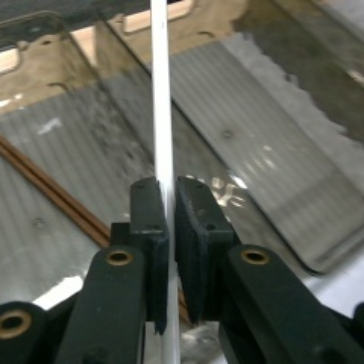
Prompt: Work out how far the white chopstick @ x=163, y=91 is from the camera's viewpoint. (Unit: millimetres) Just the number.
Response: 95

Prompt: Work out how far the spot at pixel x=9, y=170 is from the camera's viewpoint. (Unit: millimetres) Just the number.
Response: 250

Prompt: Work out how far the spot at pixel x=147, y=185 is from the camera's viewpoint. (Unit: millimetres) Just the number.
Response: 94

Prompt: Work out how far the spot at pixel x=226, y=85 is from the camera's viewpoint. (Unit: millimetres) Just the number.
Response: 349

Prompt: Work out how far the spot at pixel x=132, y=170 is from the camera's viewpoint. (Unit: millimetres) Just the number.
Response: 238

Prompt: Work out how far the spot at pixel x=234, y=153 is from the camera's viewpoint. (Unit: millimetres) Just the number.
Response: 309

